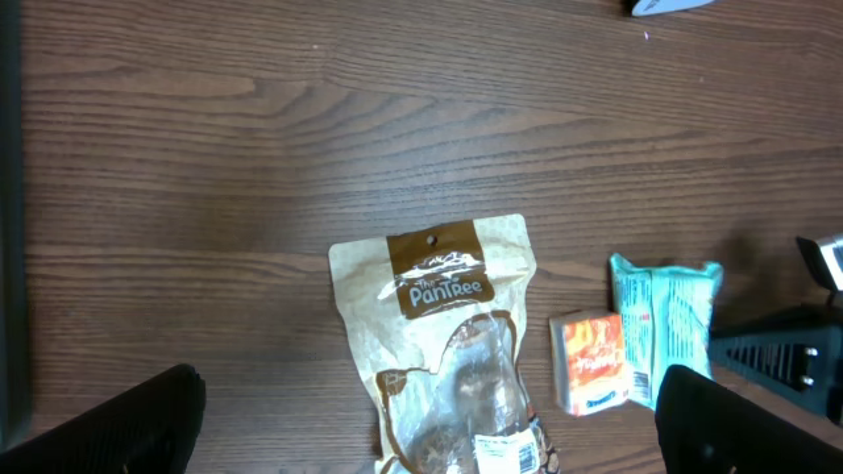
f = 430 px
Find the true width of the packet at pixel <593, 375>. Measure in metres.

0.056 metres

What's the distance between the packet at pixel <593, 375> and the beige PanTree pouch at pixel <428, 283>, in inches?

6.0 inches

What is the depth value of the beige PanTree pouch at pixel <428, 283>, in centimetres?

30.7 centimetres

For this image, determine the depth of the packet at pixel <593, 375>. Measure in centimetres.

33.3 centimetres

